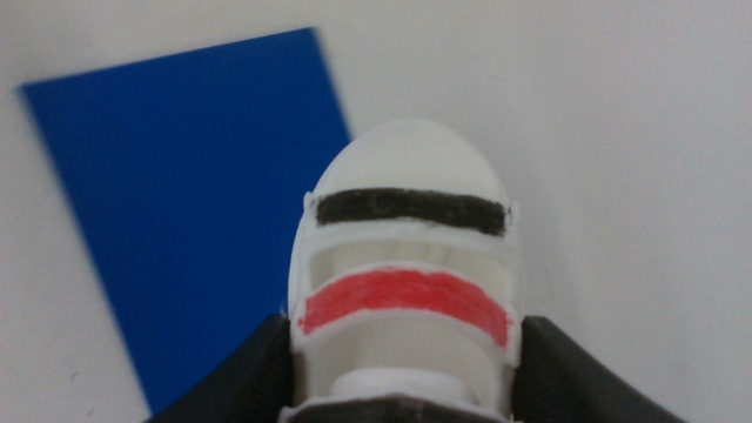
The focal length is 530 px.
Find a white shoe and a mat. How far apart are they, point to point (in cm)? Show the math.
White shoe: at (404, 270), depth ≈ 10.4 cm
Mat: at (176, 201), depth ≈ 18.9 cm
Difference in the image plane ≈ 7.8 cm
Depth difference = 18.9 − 10.4 = 8.5 cm
Straight-line distance = √(difference in the image plane² + depth difference²) = √(7.8² + 8.5²) = 11.5 cm
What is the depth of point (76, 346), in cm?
17.9
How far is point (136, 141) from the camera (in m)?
0.18
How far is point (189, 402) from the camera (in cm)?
8.0
